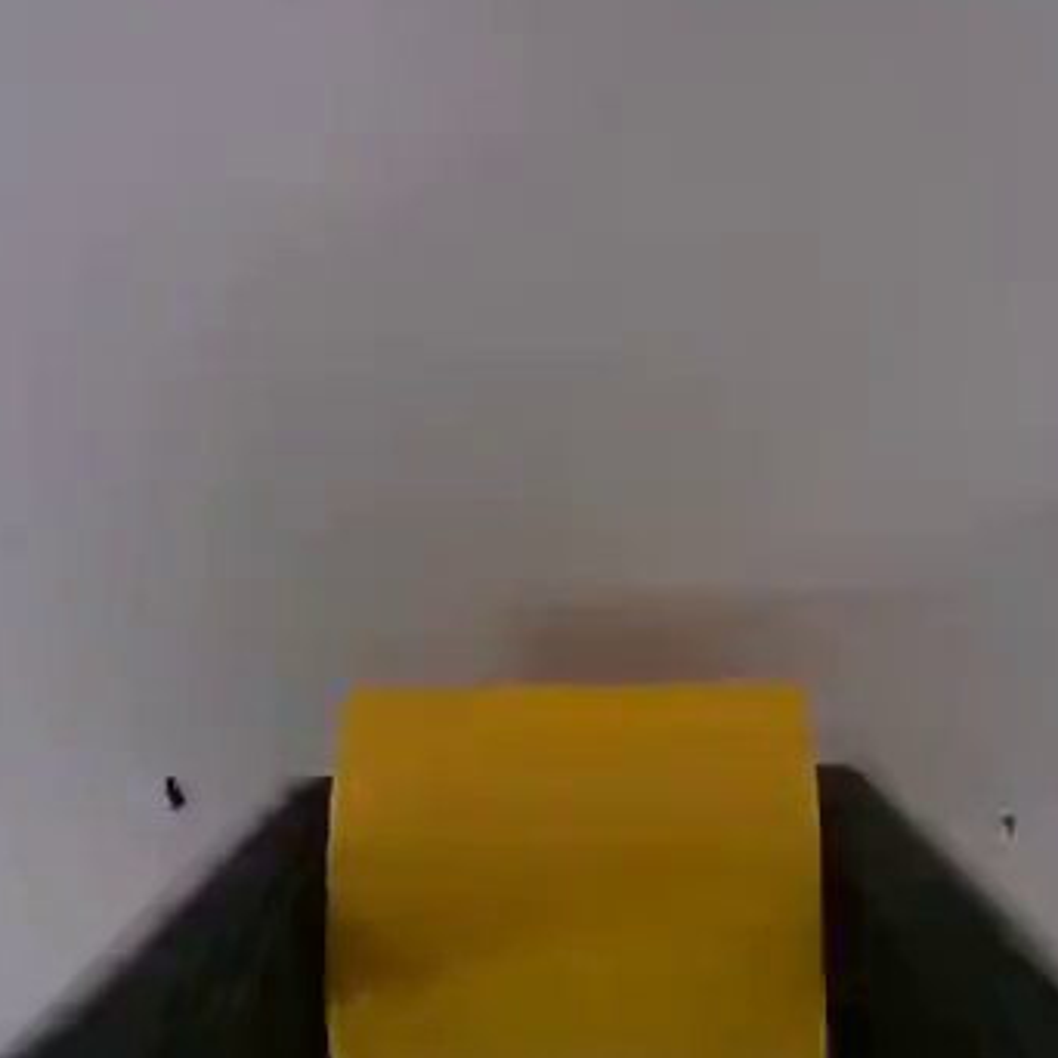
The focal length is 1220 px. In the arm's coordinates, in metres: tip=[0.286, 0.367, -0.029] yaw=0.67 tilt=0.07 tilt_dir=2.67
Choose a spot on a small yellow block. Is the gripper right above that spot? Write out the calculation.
Small yellow block: pixel (573, 911)
Spot straight below the gripper: (585, 839)
Gap right in the image ≈ 0.000 m
Gap up in the image ≈ 0.010 m, ignoring height (the point only appears below the landing spot because of the viewpoint)
Image right, in the arm's axes = (cos(yaw), sin(yaw)) = (cos(0.67), sin(0.67)) = (0.784, 0.621)
Image up, in the arm's axes = (-sin(yaw), cos(yaw)) = (-0.621, 0.784)
Move = gap right × image right + gap up × image up = 0.000 × (0.784, 0.621) + 0.010 × (-0.621, 0.784) = (-0.006, 0.008) m
Target = tip + move = (0.286, 0.367) + (-0.006, 0.008) = (0.280, 0.375) m
Distance to move = √((-0.006)² + 0.008²) = 0.010 m
Lined up (within 0.02 m)? 0.010 < 0.02, so yes
